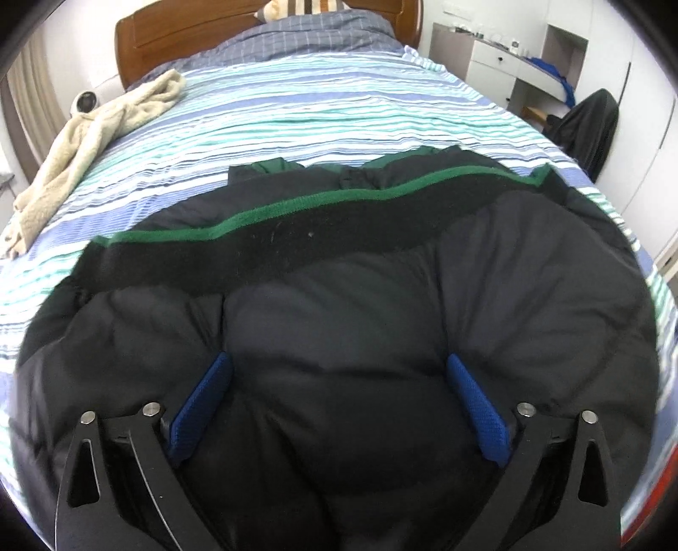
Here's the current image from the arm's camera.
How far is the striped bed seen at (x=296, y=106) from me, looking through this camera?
38.0cm
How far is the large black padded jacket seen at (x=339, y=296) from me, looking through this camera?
11.2cm
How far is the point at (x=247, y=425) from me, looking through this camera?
8.4cm
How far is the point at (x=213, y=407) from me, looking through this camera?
8.5cm
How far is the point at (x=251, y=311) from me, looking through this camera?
11.4cm
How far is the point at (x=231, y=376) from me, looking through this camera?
10.3cm
